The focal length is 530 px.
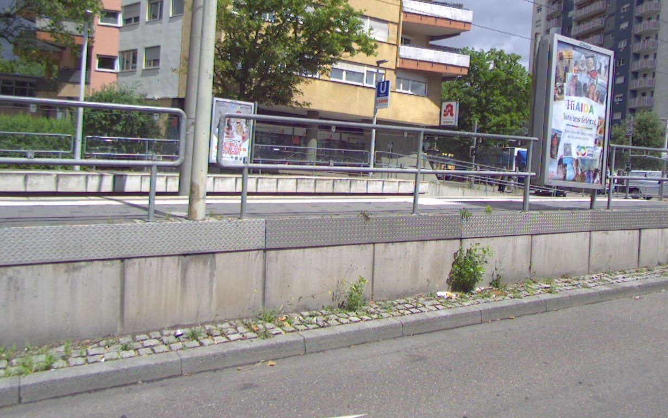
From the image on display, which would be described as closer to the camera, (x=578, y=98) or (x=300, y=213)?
(x=300, y=213)

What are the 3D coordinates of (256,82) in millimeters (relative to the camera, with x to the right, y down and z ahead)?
(-3612, -5642, 24302)

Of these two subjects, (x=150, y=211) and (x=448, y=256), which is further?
(x=448, y=256)

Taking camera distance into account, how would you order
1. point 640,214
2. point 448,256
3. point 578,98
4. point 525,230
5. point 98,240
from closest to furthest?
1. point 98,240
2. point 448,256
3. point 525,230
4. point 578,98
5. point 640,214

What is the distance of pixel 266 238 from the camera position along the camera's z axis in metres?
4.73

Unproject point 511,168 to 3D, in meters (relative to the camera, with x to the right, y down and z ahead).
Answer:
(2.19, -0.49, 6.57)

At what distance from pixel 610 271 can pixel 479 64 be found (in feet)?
118

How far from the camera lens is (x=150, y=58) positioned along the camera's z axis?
3168cm

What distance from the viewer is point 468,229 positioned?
605 centimetres

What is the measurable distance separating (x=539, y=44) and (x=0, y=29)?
91.6ft

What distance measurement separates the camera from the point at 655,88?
78.2 metres

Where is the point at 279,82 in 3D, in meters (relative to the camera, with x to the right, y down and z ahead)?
(-2.47, -5.53, 23.71)

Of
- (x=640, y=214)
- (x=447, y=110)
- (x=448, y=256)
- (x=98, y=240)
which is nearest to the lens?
(x=98, y=240)

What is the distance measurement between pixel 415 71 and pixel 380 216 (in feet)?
97.4

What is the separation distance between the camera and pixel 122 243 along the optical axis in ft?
13.3

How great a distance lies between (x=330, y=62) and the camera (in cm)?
3032

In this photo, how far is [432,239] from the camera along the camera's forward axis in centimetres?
580

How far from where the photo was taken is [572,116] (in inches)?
279

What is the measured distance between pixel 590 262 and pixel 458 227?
2592 mm

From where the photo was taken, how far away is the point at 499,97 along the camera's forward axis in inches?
1608

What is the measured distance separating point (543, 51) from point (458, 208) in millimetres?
2403

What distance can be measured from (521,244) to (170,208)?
13.6 ft

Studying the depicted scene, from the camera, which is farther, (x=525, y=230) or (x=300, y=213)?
(x=525, y=230)
